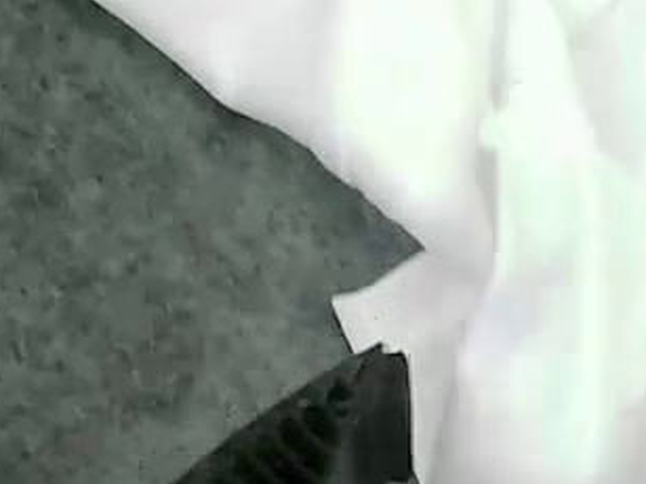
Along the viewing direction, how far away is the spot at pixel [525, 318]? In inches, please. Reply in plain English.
6.6 inches, roughly.
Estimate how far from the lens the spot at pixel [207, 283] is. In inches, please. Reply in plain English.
7.4 inches or so.
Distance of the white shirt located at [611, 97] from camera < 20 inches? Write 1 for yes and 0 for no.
1
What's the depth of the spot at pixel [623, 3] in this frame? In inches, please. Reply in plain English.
That's 6.8 inches.
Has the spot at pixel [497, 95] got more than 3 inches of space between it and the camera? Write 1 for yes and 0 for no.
1
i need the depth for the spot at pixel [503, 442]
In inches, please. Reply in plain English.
The spot at pixel [503, 442] sits about 6.6 inches away.
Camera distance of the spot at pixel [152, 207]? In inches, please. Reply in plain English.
The camera is 7.3 inches from the spot at pixel [152, 207].
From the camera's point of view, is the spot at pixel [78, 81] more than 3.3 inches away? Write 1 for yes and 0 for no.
1
